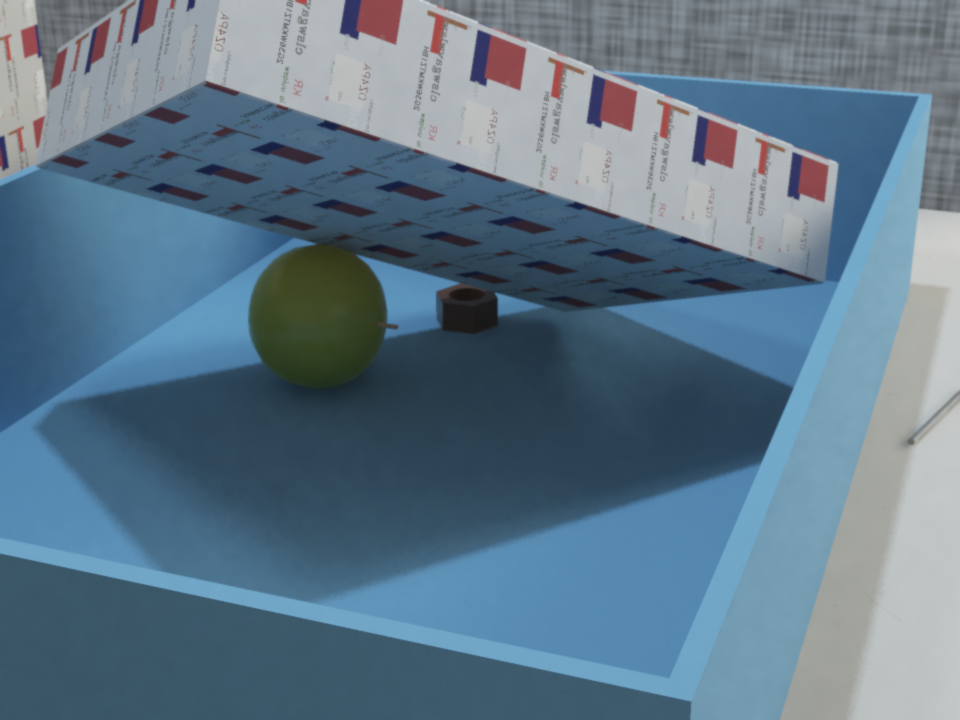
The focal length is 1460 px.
the box seen at column 435, row 150 vs the nut seen at column 466, row 309 farther: the nut
distance camera to point column 315, row 387: 74.3 centimetres
range point column 315, row 387 to the box seen at column 435, row 150: 21.8 centimetres
nearest pick (point column 872, row 134, point column 266, row 432): point column 266, row 432
range to point column 508, row 99: 57.7 centimetres
point column 465, row 537 camera range: 61.6 centimetres
point column 225, row 257 z distance from camera: 89.2 centimetres
point column 895, row 254 depth (from camera): 73.1 centimetres
